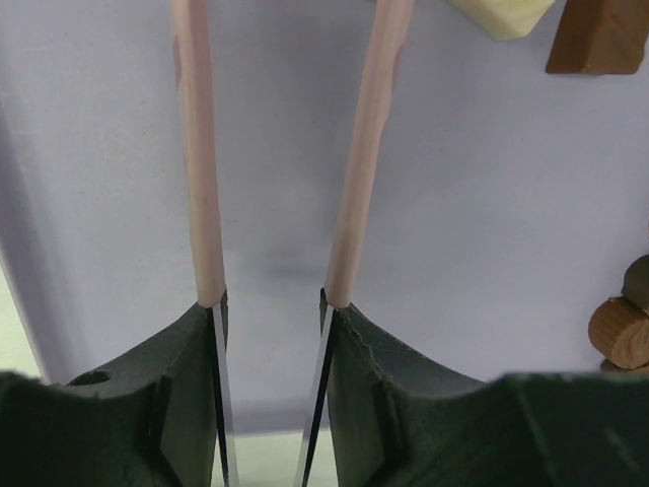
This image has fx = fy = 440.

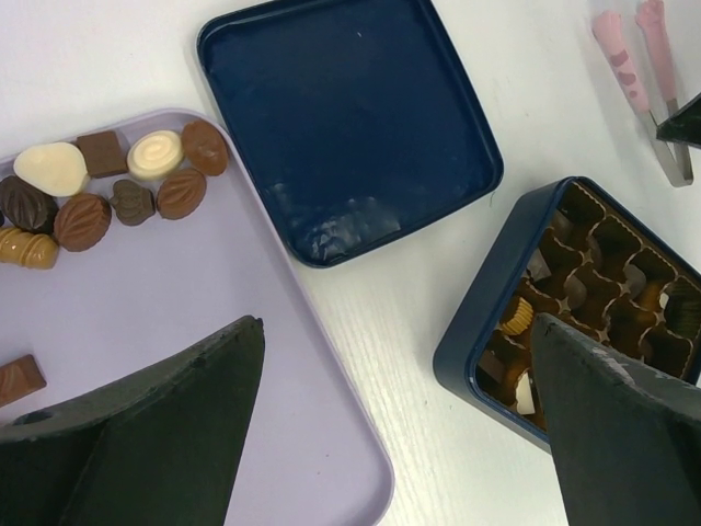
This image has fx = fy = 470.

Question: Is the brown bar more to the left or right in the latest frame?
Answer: left

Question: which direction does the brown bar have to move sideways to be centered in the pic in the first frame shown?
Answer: left

